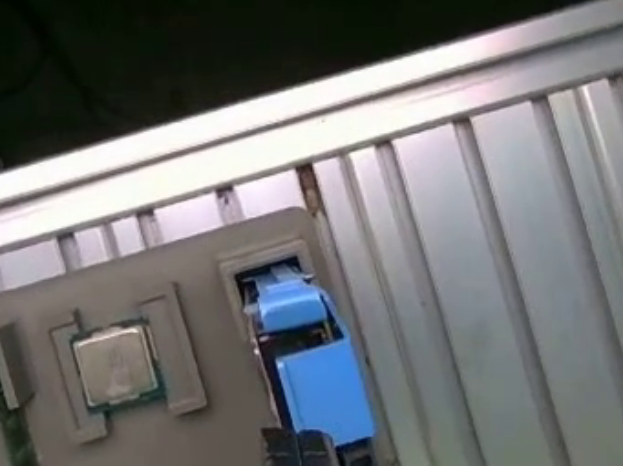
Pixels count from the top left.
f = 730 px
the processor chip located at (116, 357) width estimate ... 0.03 m
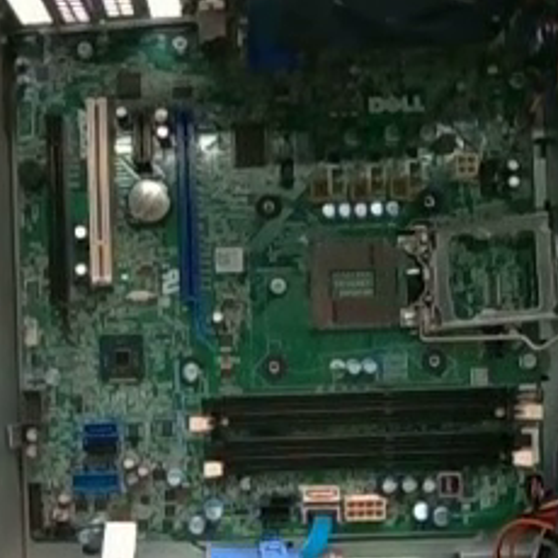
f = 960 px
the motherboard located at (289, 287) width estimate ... 0.24 m
